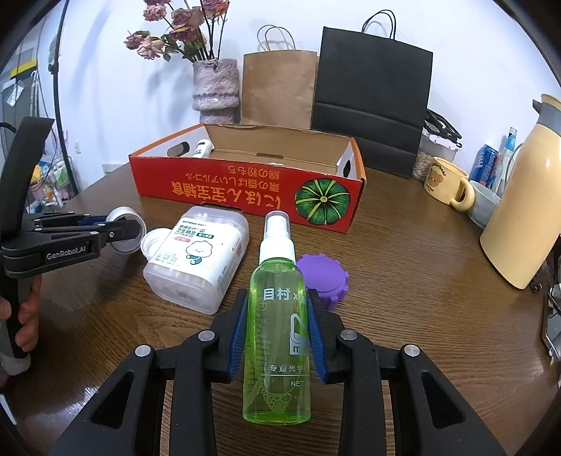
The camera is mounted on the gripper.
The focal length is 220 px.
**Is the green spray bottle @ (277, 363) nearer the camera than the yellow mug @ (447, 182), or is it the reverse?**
The green spray bottle.

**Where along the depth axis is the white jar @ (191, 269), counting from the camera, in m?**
Close to 0.137 meters.

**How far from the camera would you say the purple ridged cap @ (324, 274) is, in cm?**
17.1 centimeters from the camera.

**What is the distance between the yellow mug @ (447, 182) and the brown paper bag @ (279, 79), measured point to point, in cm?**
The distance is about 44.9 centimeters.

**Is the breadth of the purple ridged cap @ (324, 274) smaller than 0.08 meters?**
Yep

